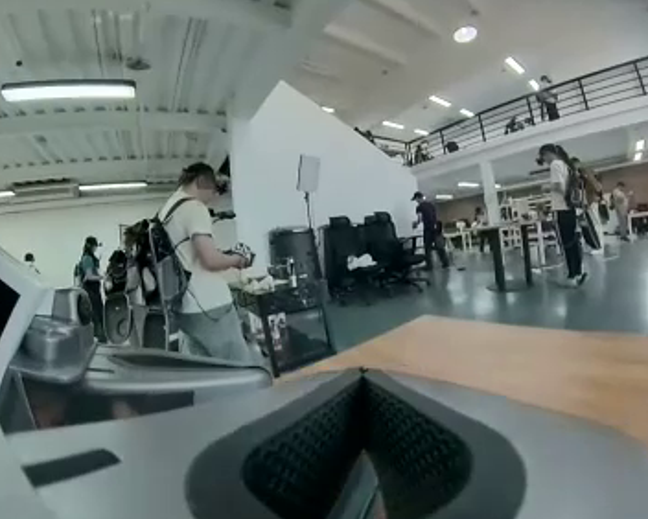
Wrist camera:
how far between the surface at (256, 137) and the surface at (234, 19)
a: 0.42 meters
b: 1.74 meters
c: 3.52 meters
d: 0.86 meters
b
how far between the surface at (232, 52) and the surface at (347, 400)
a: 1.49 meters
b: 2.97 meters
b
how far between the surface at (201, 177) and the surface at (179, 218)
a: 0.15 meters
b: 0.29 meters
b
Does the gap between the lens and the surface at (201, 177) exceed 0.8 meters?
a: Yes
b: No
a
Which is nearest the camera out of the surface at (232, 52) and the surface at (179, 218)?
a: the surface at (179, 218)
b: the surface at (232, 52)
a
